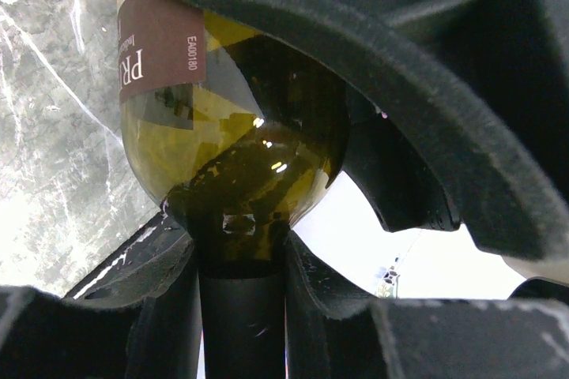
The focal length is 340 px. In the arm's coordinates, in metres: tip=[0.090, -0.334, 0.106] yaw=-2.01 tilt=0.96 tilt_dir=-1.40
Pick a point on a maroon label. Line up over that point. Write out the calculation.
Maroon label: at (160, 24)
Spot straight below the gripper: (133, 181)
Offset right in the picture ≈ -0.043 m (measured parallel to the ground, though from here the point appears right of the landing spot)
Offset up in the picture ≈ 0.079 m
Picture right, in the arm's axes = (cos(yaw), sin(yaw)) = (cos(-2.01), sin(-2.01)) = (-0.425, -0.905)
Picture up, in the arm's axes = (-sin(yaw), cos(yaw)) = (0.905, -0.425)
Move = offset right × picture right + offset up × picture up = -0.043 × (-0.425, -0.905) + 0.079 × (0.905, -0.425) = (0.090, 0.005) m
Target = tip + move = (0.090, -0.334) + (0.090, 0.005) = (0.180, -0.329) m
Length of the move = √(0.090² + 0.005²) = 0.090 m
Lined up before the move (within 0.02 m)? 0.090 ≥ 0.02, so no
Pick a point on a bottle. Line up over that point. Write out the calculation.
Bottle: at (235, 112)
Spot straight below the gripper: (133, 181)
Offset right in the picture ≈ -0.037 m (measured parallel to the ground, though from here the point appears right of the landing spot)
Offset up in the picture ≈ 0.060 m
Picture right, in the arm's axes = (cos(yaw), sin(yaw)) = (cos(-2.01), sin(-2.01)) = (-0.425, -0.905)
Picture up, in the arm's axes = (-sin(yaw), cos(yaw)) = (0.905, -0.425)
Move = offset right × picture right + offset up × picture up = -0.037 × (-0.425, -0.905) + 0.060 × (0.905, -0.425) = (0.070, 0.008) m
Target = tip + move = (0.090, -0.334) + (0.070, 0.008) = (0.160, -0.326) m
Length of the move = √(0.070² + 0.008²) = 0.070 m
Lined up before the move (within 0.02 m)? 0.070 ≥ 0.02, so no
